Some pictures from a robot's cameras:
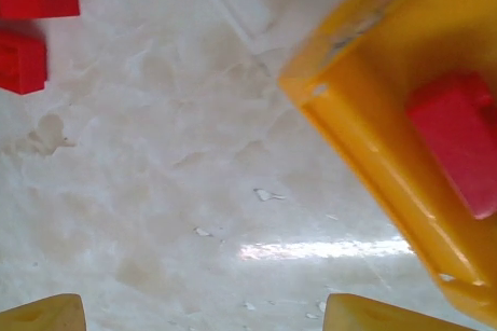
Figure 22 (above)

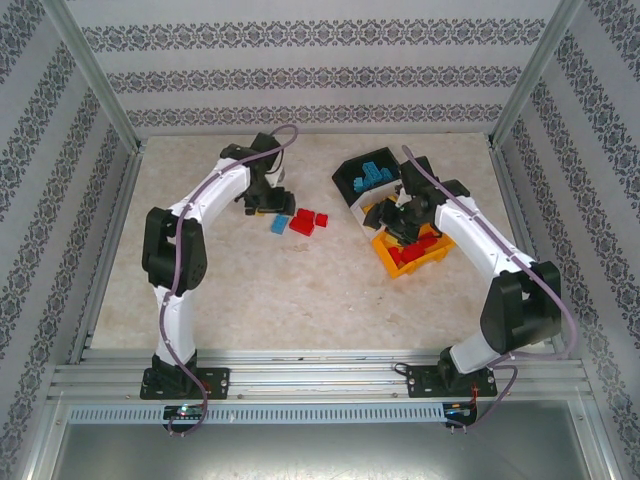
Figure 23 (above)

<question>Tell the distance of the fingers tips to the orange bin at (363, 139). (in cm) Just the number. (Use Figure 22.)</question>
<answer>9.2</answer>
